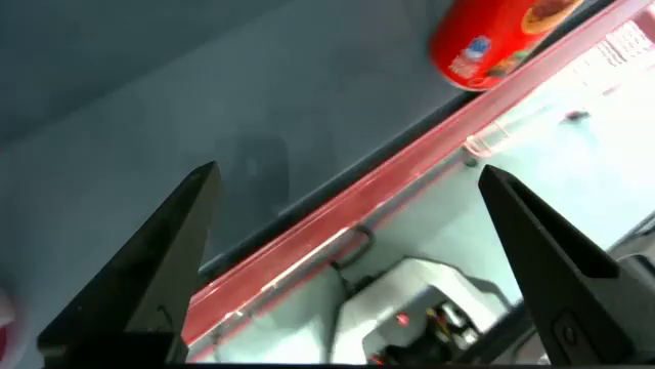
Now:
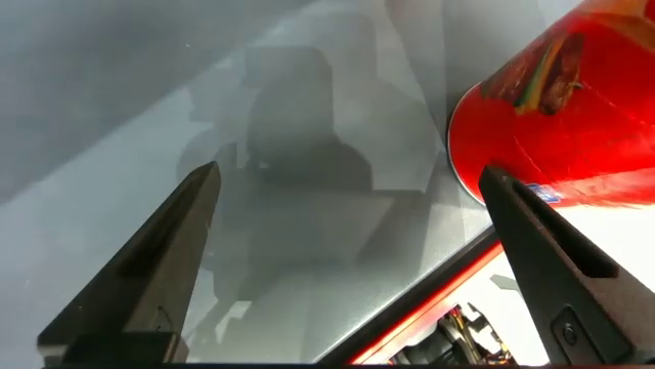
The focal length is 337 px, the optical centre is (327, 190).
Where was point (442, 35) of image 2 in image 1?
out of view
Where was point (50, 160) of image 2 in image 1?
[194, 48]
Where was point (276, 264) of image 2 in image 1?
[338, 112]
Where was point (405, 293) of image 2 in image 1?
[418, 131]
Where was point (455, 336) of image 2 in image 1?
[443, 339]
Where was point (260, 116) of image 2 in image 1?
[326, 32]
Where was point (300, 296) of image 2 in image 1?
[353, 130]
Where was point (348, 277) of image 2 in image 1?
[382, 120]
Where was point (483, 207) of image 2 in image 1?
[462, 87]
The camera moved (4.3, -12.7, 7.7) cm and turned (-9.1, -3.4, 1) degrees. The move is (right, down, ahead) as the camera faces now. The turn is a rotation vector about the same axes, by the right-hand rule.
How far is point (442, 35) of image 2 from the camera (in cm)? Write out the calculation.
In image 1: out of view, so can't triangulate
Depth by eye ≈ 16.7 cm
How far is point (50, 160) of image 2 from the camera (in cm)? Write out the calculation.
In image 1: (194, 48)
Lens distortion: small
Corrected for the turn = (194, 48) rotated by (9.1, 3.4, -1) degrees = (204, -14)
Parallax in y = -14 - 160 = -174 px
Pixels from centre = -14 - 190 = -204 px
Depth = (focal length × move down - pixels from centre × move ahead) / parallax = (337 × (-12.7) - (-204) × 7.7) / (-174) = (-4279.9 - (-1570.8)) / (-174) = -2709.1 / (-174) = 15.6 cm
